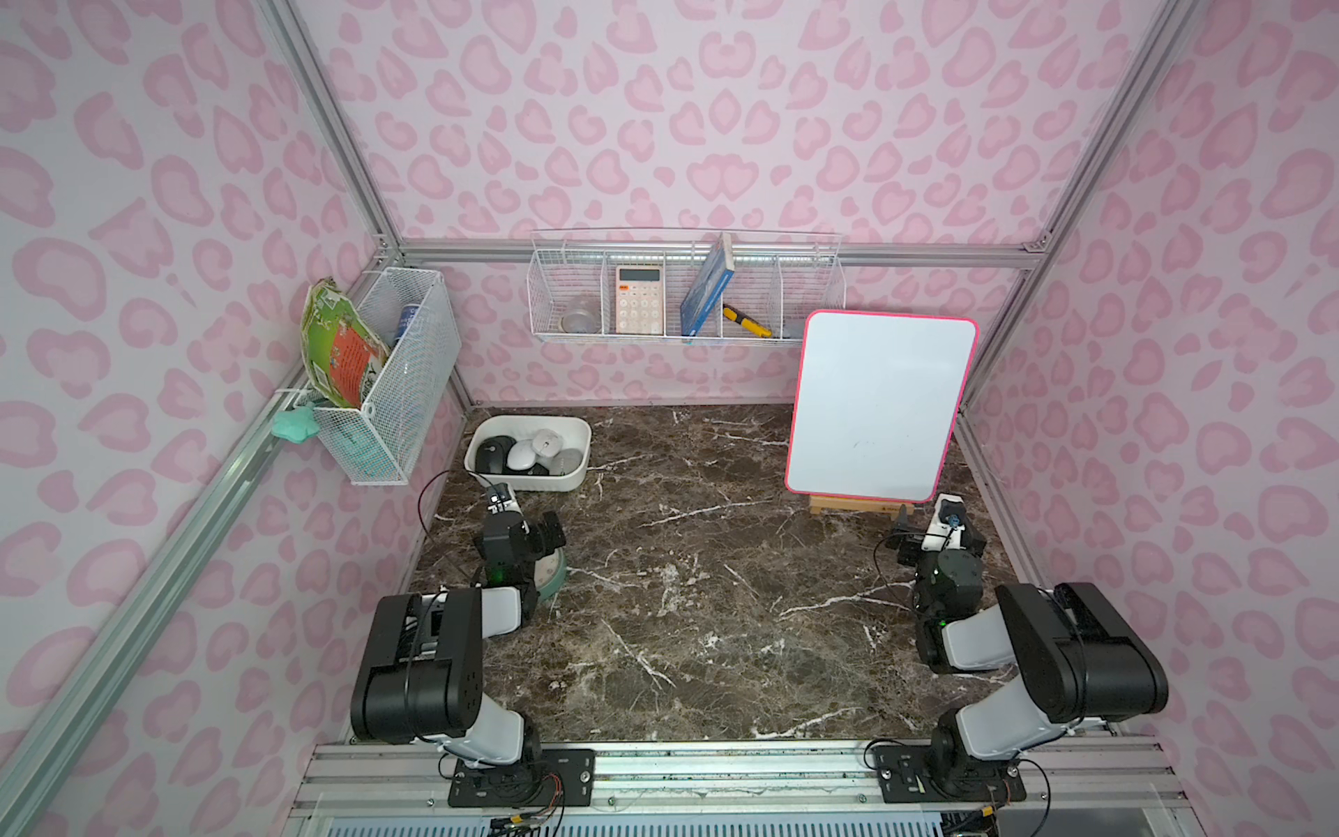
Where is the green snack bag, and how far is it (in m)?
(341, 351), 0.751 m
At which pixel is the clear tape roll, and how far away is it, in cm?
(575, 321), 99.2 cm
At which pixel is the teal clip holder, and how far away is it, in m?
(298, 428), 0.631 m
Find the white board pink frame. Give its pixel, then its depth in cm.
(874, 404), 92.9 cm
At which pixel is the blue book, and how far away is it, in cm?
(701, 302), 92.1 cm
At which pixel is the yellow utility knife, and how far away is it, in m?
(750, 324), 0.995 m
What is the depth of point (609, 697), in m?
0.825
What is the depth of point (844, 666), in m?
0.853
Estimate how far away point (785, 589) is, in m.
0.940
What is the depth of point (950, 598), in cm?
70.1
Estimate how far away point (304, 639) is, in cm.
76.3
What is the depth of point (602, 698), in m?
0.823
